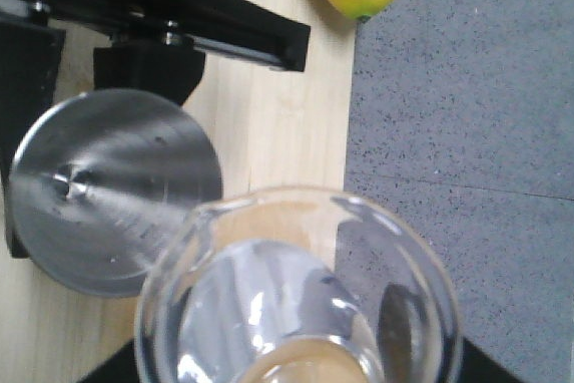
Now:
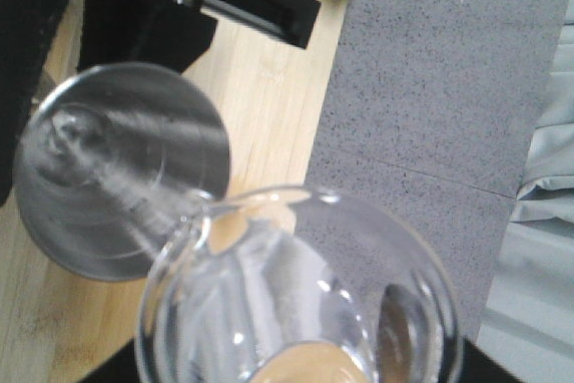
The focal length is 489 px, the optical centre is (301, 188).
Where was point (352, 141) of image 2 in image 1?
[386, 165]
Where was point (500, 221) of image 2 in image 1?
[569, 226]
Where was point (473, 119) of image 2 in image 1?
[514, 125]
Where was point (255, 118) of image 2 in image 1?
[282, 155]
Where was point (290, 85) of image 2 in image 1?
[311, 119]
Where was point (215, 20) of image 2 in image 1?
[203, 54]
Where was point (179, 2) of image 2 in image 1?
[168, 44]
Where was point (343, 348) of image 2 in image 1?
moved
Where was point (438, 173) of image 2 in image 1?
[487, 185]
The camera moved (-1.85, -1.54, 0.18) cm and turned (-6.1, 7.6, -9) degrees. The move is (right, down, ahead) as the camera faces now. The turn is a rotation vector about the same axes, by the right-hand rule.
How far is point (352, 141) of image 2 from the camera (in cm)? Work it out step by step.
In image 1: (386, 165)
Lens distortion: small
Corrected for the turn = (386, 165) rotated by (6.1, -7.6, 9) degrees = (328, 122)
Parallax in x = 328 - 352 = -24 px
Pixels from centre = 328 - 301 = 27 px
Depth = (focal length * move right - pixels from centre * move ahead) / parallax = (489 * (-1.85) - 27 * 0.18) / (-24) = (-904.65 - 4.86) / (-24) = -909.51 / (-24) = 37.9 cm
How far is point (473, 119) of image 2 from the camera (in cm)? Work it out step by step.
In image 1: (514, 125)
Lens distortion: small
Corrected for the turn = (514, 125) rotated by (6.1, -7.6, 9) degrees = (454, 104)
Parallax in x = 454 - 473 = -19 px
Pixels from centre = 454 - 301 = 153 px
Depth = (focal length * move right - pixels from centre * move ahead) / parallax = (489 * (-1.85) - 153 * 0.18) / (-19) = (-904.65 - 27.54) / (-19) = -932.19 / (-19) = 49.1 cm
